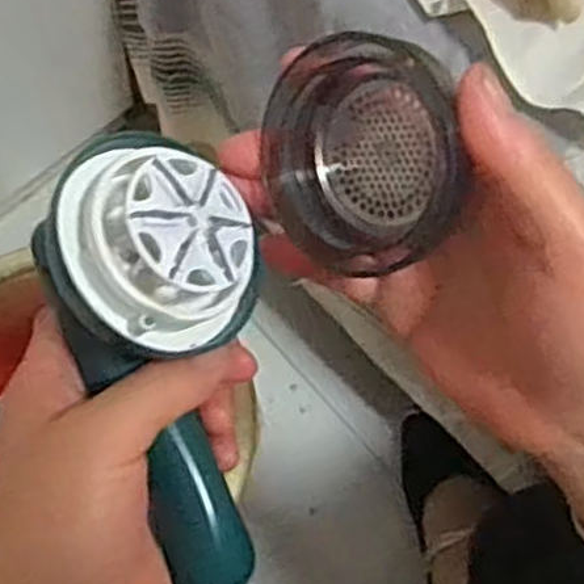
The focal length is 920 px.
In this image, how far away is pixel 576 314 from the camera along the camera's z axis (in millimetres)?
263

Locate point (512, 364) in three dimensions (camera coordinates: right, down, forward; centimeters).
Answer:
(6.8, 2.2, 29.2)

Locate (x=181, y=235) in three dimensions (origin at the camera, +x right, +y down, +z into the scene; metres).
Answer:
(-0.033, -0.017, 0.273)

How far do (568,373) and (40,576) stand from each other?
0.541 feet

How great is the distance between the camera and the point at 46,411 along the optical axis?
29.1 centimetres

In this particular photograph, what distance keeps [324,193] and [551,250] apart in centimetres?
8.3

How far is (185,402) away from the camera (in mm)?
292

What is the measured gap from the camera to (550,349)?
27.4 cm

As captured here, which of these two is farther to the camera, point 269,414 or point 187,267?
point 269,414

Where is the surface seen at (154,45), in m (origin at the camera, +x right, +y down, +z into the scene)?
(-0.103, -0.184, 0.672)

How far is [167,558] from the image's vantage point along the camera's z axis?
1.016 feet

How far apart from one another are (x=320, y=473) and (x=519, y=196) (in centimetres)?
57.3

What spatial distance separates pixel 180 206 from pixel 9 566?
4.62 inches

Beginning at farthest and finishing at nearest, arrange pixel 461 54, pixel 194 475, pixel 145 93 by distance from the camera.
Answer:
pixel 145 93 > pixel 461 54 > pixel 194 475

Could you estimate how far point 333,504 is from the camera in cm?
79.5

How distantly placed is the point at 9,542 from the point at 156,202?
0.110 m

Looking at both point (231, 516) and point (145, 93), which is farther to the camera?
point (145, 93)

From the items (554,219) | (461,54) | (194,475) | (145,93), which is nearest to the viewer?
(554,219)

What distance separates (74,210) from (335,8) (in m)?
0.258

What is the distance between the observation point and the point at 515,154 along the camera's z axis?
0.258 m

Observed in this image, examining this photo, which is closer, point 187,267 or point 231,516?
point 187,267

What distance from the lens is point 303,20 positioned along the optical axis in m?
0.504

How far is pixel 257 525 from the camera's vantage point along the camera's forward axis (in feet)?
2.607
